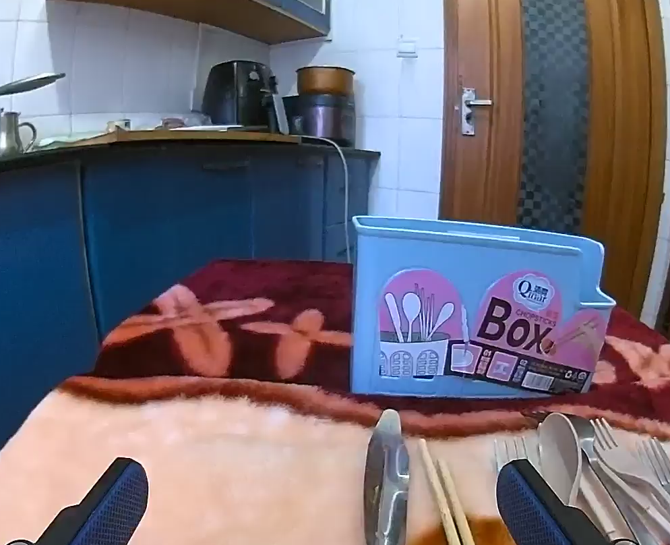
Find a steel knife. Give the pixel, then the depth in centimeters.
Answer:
(384,500), 15.8 centimeters

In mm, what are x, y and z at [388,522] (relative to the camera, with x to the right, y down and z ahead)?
(23, 101, 147)

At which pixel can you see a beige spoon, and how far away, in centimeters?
(561, 460), 16.8 centimeters

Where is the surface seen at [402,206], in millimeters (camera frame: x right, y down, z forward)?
(269, -273, 1662)

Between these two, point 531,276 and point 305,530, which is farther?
point 531,276

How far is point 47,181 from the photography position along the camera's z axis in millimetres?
529

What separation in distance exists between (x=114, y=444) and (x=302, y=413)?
0.361 feet

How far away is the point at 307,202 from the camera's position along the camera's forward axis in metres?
1.257

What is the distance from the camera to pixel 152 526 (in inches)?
5.50

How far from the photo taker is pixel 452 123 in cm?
142.7

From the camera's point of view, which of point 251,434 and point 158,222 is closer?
point 251,434

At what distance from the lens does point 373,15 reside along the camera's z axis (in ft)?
4.936

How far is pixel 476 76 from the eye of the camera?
1.327 m

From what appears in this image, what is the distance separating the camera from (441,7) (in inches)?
54.26

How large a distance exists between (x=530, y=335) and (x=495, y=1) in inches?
59.60

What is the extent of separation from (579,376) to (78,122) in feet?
4.237

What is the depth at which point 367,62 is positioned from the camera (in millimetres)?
1576

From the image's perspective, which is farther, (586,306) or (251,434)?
(586,306)

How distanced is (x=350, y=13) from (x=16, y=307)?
1.650 meters
